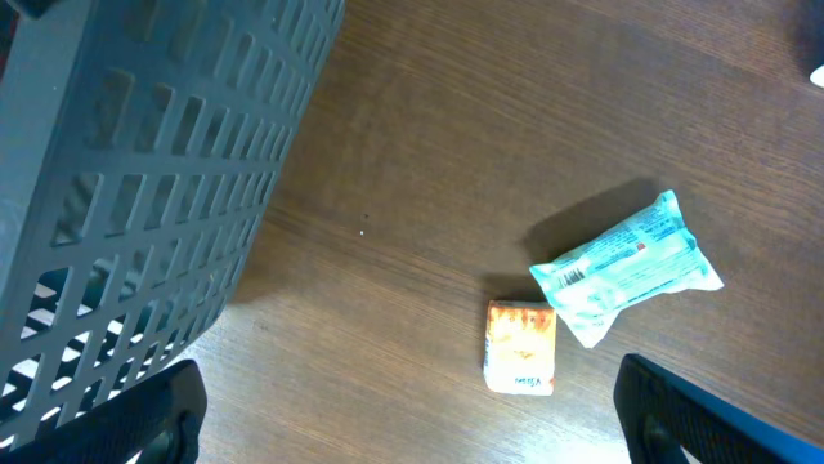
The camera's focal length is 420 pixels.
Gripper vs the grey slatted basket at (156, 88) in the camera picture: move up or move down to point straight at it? Up
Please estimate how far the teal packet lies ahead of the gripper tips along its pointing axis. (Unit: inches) 8.0in
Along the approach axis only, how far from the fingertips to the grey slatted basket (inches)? 3.6in
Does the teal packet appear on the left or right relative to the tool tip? Right
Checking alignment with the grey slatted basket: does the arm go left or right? Left
